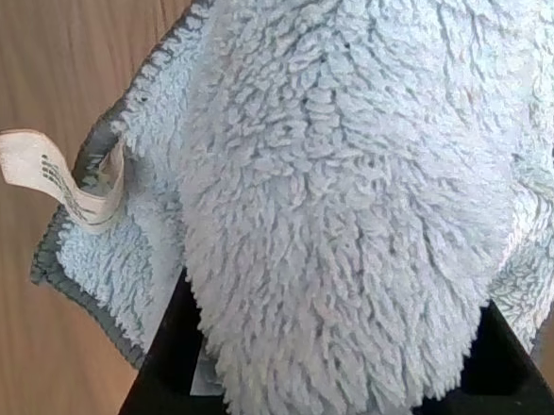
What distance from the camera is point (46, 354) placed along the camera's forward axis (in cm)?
42.3

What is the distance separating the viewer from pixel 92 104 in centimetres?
36.2

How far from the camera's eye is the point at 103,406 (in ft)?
1.458

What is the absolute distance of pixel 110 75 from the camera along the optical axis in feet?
1.166

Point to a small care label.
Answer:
(58, 178)

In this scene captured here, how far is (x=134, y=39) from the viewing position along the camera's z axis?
348 mm

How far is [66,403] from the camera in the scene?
1.445 ft

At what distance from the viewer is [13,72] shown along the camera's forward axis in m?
0.349

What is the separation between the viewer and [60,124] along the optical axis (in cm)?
36.4
